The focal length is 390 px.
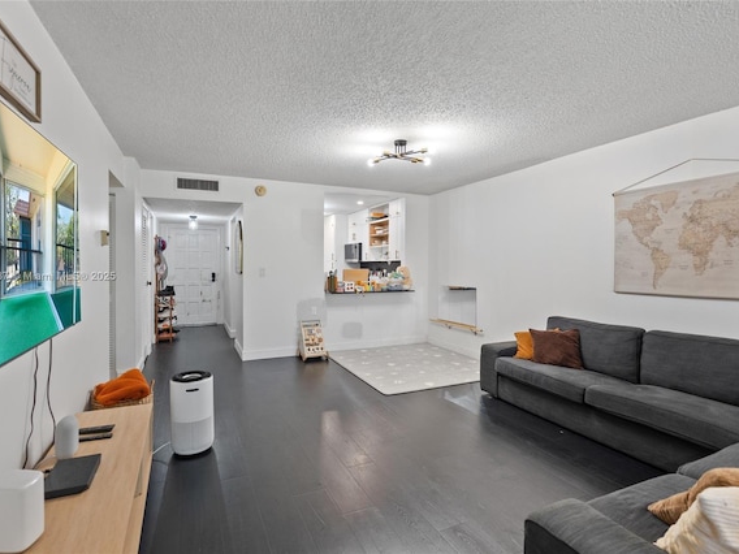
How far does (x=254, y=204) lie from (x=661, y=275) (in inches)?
189

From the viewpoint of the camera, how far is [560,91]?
8.93 ft

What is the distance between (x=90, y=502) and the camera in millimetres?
1422

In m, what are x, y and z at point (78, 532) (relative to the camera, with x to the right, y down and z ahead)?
(-0.95, 0.84, 1.27)

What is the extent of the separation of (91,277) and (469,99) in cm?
295

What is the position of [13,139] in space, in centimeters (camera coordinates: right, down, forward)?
(-130, -50, 142)

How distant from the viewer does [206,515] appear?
2137 millimetres

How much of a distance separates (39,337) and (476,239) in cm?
502

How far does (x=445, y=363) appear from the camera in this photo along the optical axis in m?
5.41

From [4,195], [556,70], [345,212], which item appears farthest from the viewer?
[345,212]

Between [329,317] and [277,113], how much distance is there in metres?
3.63

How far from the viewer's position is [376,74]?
248 cm

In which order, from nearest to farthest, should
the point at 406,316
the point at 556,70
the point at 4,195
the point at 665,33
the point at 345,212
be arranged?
the point at 4,195, the point at 665,33, the point at 556,70, the point at 406,316, the point at 345,212

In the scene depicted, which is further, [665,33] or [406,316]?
[406,316]

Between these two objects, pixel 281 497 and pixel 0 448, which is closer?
pixel 0 448

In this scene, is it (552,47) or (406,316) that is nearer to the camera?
(552,47)

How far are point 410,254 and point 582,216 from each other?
118 inches

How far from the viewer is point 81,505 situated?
140cm

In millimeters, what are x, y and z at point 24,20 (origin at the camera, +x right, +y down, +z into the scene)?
(-1557, -1158, 1744)

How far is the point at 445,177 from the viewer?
537 centimetres

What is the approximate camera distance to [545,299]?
4.52 m

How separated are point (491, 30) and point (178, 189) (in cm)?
447

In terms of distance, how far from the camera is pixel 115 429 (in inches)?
81.3
